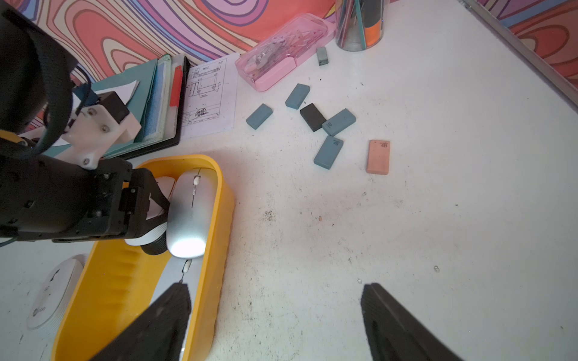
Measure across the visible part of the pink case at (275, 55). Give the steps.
True span: about 20.5 cm
Edge pixels: (244, 79), (324, 20)
Span in the image = sqrt((324 - 244)^2 + (79 - 20)^2) = 99 px
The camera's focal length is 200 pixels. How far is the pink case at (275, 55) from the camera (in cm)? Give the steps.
Depth = focal length * true span / span in the image = 200 * 20.5 / 99 = 41.4 cm
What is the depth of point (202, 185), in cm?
26.2
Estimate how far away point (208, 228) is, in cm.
24.2
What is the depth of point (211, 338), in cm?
23.5
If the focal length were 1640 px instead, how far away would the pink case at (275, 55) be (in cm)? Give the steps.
Depth = focal length * true span / span in the image = 1640 * 20.5 / 99 = 339.6 cm
